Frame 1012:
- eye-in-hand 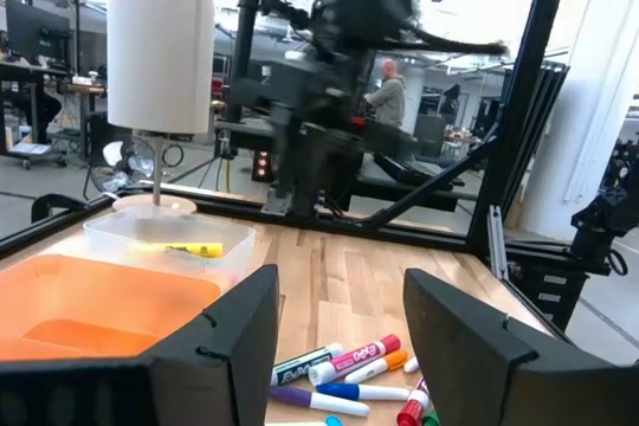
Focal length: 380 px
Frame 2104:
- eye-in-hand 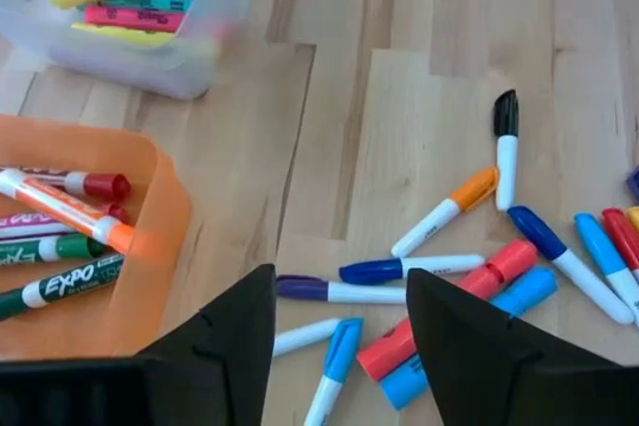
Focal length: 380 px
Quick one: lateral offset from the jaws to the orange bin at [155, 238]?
left 3.9 in
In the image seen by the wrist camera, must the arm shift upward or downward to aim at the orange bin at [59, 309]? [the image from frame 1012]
down
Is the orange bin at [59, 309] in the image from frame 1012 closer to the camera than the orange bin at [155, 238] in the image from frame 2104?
no
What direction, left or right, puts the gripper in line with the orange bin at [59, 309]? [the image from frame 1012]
left
